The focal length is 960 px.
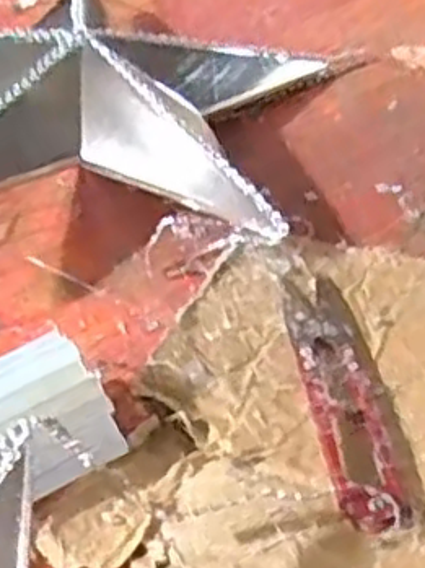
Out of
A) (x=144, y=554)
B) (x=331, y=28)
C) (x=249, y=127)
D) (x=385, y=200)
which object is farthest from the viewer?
(x=331, y=28)

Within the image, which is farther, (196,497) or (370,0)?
(370,0)

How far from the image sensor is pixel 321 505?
1.026 ft

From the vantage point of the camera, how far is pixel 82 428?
1.073 feet

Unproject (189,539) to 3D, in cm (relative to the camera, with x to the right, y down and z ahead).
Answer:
(-0.7, 8.3, 31.0)

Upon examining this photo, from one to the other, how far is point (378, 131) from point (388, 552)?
24.1cm

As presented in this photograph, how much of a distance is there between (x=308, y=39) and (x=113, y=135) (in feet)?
0.556

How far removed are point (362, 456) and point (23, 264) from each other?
0.185 meters

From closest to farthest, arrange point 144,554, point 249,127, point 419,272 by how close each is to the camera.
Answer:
point 144,554, point 419,272, point 249,127

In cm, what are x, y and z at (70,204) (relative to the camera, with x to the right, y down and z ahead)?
(-6.7, -3.8, 45.5)

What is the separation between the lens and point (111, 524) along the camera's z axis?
317 millimetres

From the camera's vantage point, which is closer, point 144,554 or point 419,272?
point 144,554

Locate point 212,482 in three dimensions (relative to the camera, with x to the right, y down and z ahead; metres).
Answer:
(0.000, 0.068, 0.326)

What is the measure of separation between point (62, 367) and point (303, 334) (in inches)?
3.68

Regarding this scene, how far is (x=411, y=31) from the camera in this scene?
0.540 meters

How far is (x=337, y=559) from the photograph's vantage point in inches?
11.65

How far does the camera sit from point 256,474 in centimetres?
32.7

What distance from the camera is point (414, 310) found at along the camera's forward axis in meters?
0.377

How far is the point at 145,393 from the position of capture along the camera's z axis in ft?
1.138

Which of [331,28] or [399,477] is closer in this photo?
[399,477]

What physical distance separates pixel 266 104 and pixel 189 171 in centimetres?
11.1

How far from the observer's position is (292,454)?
33.4 centimetres

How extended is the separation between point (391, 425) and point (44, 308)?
158 millimetres
